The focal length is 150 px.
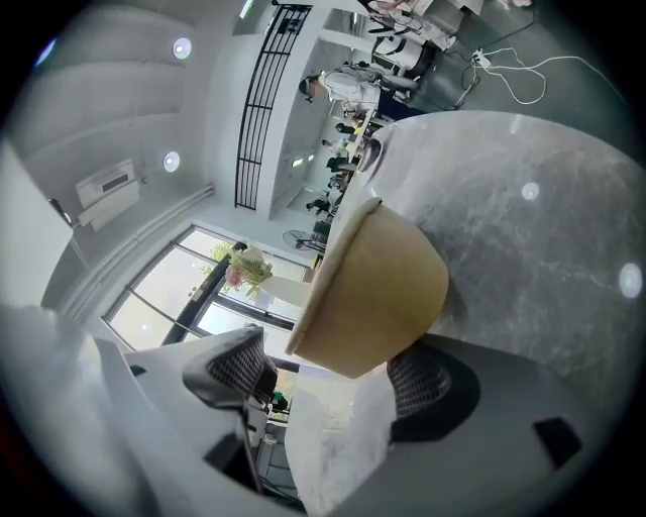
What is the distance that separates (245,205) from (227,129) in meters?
2.236

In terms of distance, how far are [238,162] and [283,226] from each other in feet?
7.320

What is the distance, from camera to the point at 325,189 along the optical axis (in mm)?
6616

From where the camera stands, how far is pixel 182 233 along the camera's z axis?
3249mm

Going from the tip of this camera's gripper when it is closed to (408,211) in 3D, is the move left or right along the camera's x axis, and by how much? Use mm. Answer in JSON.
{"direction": "right", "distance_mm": 114}

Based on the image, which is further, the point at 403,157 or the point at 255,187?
the point at 255,187

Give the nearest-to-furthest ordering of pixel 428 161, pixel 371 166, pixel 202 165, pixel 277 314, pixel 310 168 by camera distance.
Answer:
1. pixel 428 161
2. pixel 371 166
3. pixel 277 314
4. pixel 202 165
5. pixel 310 168

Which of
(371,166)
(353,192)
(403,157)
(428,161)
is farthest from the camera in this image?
(353,192)

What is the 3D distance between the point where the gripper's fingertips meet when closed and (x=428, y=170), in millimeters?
207

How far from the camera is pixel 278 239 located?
390.3 centimetres

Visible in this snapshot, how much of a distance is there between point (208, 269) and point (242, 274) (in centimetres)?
352.0

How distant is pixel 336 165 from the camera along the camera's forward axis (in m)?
2.629

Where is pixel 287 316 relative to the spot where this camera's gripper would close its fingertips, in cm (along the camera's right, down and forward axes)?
(-71.4, 120.0, 284.2)

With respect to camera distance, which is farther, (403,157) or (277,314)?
(277,314)

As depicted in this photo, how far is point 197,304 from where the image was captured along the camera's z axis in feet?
7.667

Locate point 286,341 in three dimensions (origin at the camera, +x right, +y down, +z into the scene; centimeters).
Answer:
(-69.1, 164.8, 263.3)

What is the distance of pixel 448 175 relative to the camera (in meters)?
0.109

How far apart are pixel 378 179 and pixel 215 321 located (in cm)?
326.8

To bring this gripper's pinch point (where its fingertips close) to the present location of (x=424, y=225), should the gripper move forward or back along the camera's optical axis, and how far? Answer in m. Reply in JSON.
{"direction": "forward", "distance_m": 0.029}

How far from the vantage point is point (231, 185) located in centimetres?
394.8

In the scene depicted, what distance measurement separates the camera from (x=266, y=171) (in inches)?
137.49

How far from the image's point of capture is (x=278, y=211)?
15.774ft

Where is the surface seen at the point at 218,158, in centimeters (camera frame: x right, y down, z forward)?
(-297.2, -278.8, 341.3)

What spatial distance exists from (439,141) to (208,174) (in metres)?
5.647

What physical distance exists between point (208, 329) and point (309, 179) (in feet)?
21.332

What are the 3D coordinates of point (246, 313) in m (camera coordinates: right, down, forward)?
(-1.479, 1.139, 2.696)

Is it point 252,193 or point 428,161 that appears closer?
point 428,161
